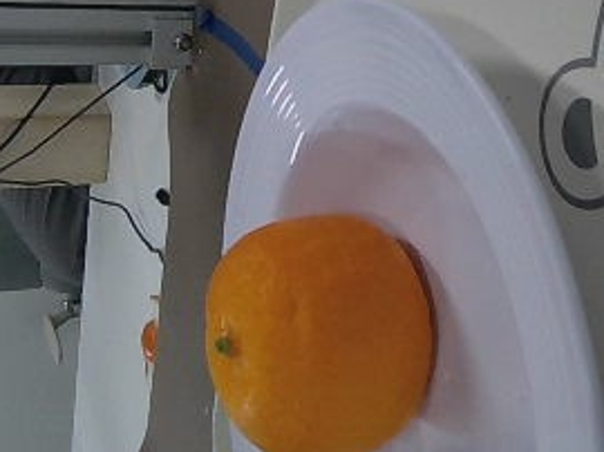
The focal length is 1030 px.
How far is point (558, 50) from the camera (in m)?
0.254
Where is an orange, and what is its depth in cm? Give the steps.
Location: (316, 303)
Edge pixels: (206, 339), (432, 339)
Span in the image = 432 − 206 = 226 px
Real span ≈ 6.7 cm
Depth = focal length × real span / span in the image = 1030 × 6.7 / 226 = 30.5 cm
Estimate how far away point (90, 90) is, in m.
1.208
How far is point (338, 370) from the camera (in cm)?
28.8
